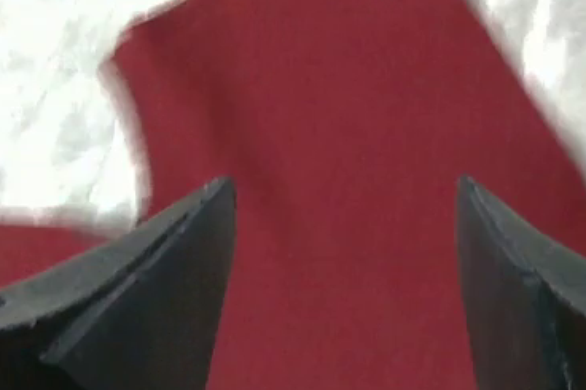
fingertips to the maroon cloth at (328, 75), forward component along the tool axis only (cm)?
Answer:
Around 12 centimetres.
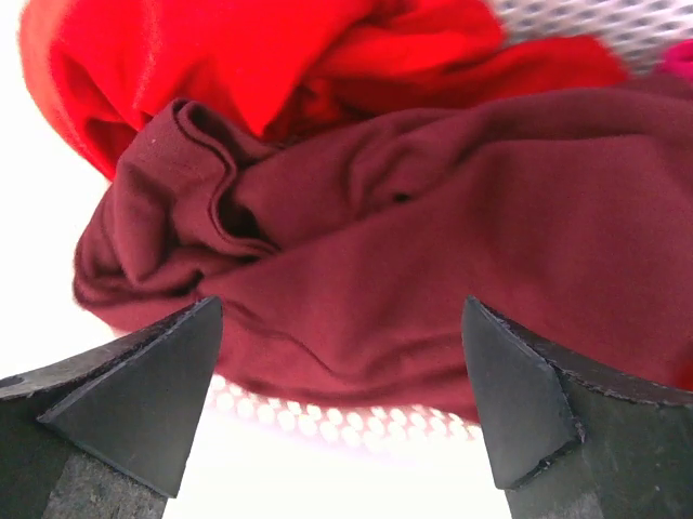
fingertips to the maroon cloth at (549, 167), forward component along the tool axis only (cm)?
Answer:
Around 6 centimetres.
